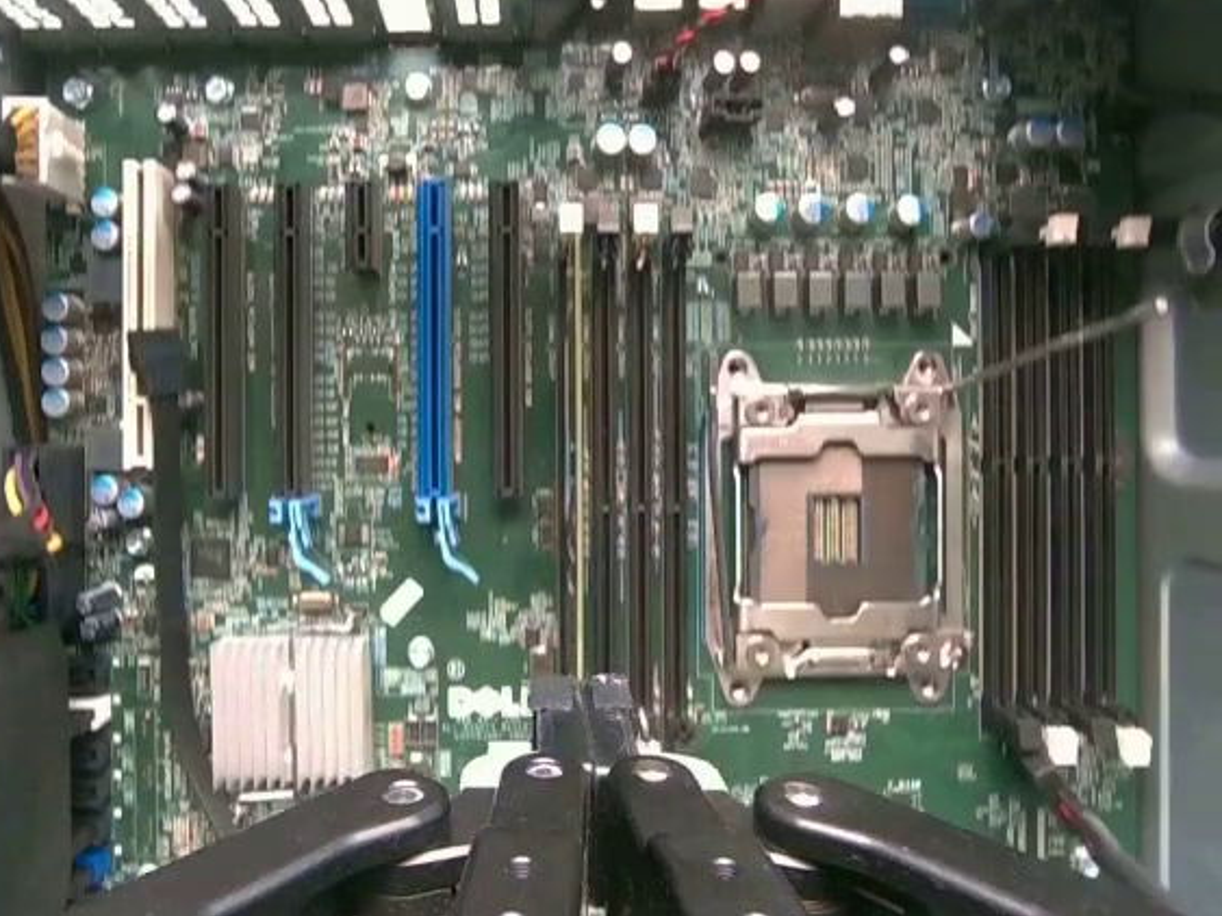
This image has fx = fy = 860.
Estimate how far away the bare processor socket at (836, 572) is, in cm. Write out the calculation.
True span ≈ 8.3 cm
Edge pixels: (836, 387), (836, 676)
Span in pixels = 676 - 387 = 289 px
Depth = focal length · true span / span in pixels = 860 · 8.3 / 289 = 24.7 cm
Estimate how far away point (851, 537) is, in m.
0.249
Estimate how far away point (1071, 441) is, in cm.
24.9
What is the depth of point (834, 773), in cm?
25.0
